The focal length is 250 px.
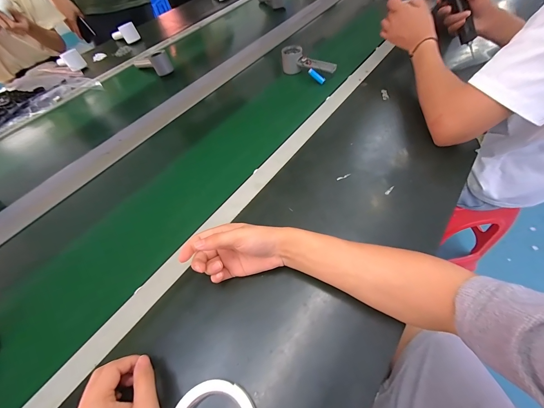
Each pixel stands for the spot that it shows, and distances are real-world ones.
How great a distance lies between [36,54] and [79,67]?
0.401 meters

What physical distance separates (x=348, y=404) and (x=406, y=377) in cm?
25.6

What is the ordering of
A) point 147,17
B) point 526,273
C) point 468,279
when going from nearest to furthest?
point 468,279 → point 526,273 → point 147,17

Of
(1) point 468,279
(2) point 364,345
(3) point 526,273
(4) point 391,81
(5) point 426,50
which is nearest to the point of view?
(1) point 468,279

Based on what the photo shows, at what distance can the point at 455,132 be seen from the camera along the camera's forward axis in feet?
1.537

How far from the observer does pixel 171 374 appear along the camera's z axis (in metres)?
0.330

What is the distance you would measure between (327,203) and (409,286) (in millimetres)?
199

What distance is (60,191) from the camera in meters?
0.581

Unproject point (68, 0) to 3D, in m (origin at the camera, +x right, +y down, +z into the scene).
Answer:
(-0.868, -0.868, 1.086)

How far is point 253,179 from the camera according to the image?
50.2 centimetres

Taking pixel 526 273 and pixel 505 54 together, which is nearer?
pixel 505 54

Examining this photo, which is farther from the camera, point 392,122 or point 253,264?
point 392,122

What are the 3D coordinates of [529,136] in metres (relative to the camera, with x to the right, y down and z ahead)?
(0.536, -0.140, 0.523)

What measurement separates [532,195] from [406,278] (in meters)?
0.555

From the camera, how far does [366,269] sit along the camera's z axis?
322 millimetres

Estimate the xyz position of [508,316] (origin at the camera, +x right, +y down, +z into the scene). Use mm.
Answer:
(216, 103, 229)

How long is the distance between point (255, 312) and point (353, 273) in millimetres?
146

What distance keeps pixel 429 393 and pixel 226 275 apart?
407 mm

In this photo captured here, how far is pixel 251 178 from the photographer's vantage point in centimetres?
50.3

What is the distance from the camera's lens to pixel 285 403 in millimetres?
300

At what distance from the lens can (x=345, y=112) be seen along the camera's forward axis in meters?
0.585

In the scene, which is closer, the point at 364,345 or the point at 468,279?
the point at 468,279

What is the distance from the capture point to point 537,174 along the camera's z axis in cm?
56.5
